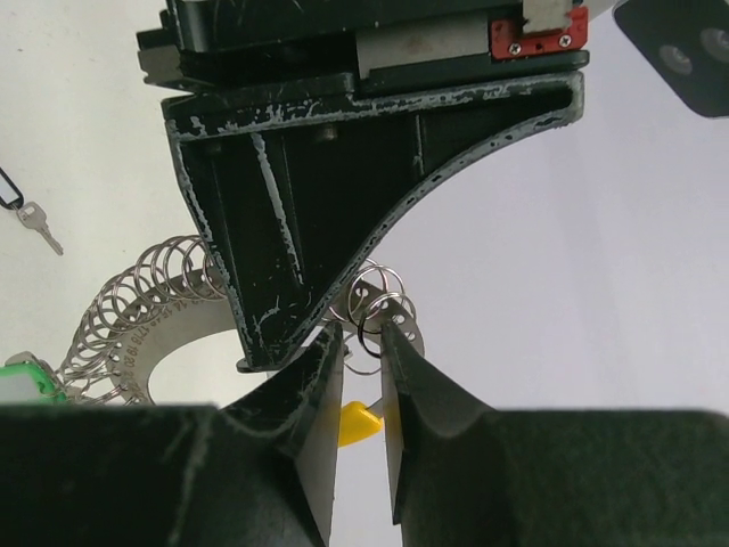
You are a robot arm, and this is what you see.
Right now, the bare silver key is 39.7 centimetres from the gripper tips.
